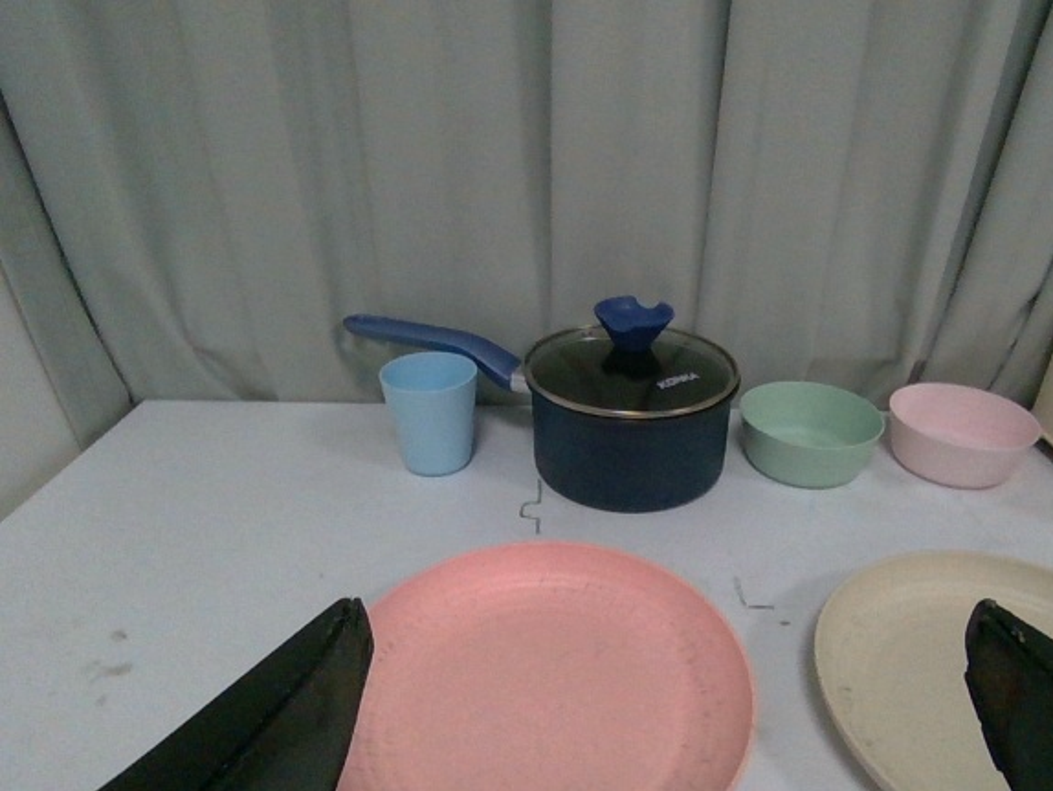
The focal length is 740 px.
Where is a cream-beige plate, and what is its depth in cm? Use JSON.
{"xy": [890, 632], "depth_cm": 44.6}
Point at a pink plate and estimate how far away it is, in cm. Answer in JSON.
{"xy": [556, 724], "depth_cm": 39.5}
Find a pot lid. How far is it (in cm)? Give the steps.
Position in the image: (576, 367)
Edge pixels: (525, 370), (738, 375)
Size in pixels = √((738 - 525)² + (375 - 370)²) = 213 px
True size ≈ 16.4 cm
Distance = focal length × true size / size in pixels = 740 × 16.4 / 213 = 57.0 cm
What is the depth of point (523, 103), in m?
0.544
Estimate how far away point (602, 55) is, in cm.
51.6
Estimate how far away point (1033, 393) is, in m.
0.685
